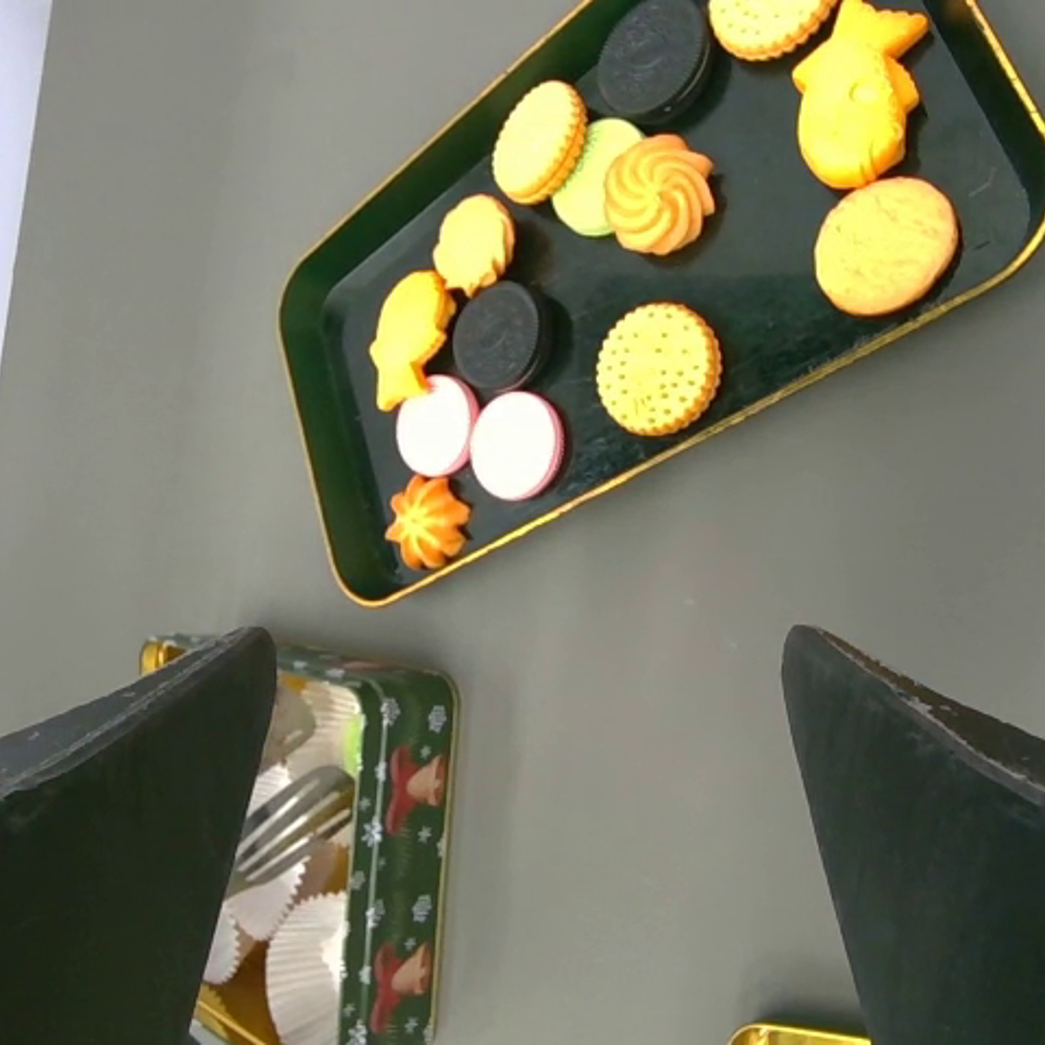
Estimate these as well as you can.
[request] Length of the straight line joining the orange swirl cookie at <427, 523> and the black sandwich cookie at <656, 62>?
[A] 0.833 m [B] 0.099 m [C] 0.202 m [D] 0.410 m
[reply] [C]
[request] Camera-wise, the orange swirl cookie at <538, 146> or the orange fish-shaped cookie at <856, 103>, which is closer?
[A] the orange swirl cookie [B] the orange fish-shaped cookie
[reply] [B]
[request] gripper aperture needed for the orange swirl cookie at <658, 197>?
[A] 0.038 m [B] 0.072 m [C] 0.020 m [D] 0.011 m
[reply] [A]
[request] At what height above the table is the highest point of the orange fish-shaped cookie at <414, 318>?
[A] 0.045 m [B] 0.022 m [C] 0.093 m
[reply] [B]
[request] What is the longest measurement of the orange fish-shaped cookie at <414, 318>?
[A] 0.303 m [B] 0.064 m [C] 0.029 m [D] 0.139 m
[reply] [B]
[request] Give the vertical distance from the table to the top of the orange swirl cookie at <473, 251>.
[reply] 0.020 m.
